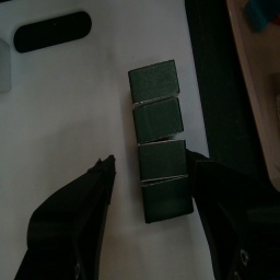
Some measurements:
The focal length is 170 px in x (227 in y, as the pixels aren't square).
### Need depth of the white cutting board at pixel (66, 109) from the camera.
Depth: 16.8cm.

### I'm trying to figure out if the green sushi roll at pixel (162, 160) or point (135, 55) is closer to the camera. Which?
The green sushi roll at pixel (162, 160) is nearer the lens.

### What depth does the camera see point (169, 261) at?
Point (169, 261) sits about 15.7cm away.

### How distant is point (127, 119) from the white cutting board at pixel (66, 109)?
I get 6.1cm.

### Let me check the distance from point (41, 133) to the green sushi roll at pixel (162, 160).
Estimated: 12.0cm.

